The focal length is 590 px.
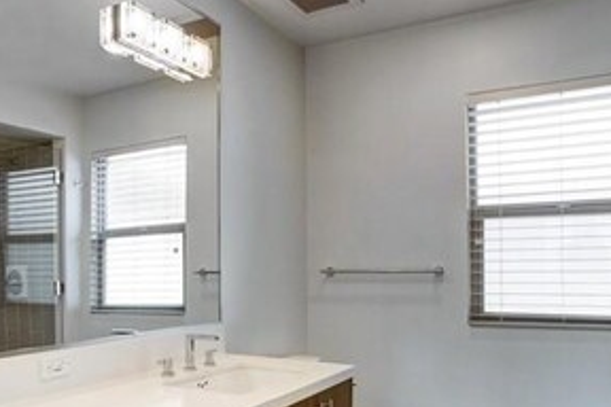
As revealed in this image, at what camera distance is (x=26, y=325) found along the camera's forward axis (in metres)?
1.76

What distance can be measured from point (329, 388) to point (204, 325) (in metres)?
0.68

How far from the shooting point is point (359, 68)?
3.45 m

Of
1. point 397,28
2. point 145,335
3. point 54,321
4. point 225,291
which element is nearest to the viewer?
point 54,321

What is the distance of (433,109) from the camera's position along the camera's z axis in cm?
325

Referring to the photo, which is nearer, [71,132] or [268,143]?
[71,132]

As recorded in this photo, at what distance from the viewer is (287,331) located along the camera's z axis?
3.20 metres

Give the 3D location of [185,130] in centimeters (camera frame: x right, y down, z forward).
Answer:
(-53, -31, 254)

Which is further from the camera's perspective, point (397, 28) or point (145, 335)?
point (397, 28)

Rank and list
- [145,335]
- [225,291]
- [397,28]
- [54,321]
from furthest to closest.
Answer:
[397,28]
[225,291]
[145,335]
[54,321]

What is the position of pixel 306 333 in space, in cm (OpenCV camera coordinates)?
(-1, 77, 342)

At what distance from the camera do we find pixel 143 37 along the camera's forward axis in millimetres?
2261

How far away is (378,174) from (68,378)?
6.66 ft

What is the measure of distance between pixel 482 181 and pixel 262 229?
1146 mm

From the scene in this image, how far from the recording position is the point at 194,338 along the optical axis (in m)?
2.40

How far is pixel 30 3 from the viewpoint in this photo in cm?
195

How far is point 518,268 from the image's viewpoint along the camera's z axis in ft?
9.91

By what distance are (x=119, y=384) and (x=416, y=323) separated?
1713 mm

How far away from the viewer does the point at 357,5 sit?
306cm

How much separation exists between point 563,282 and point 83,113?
2.30 metres

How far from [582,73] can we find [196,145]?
1843 mm

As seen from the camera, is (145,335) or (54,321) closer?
(54,321)

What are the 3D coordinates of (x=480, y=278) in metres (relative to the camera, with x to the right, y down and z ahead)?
(0.87, 0.40, 3.08)
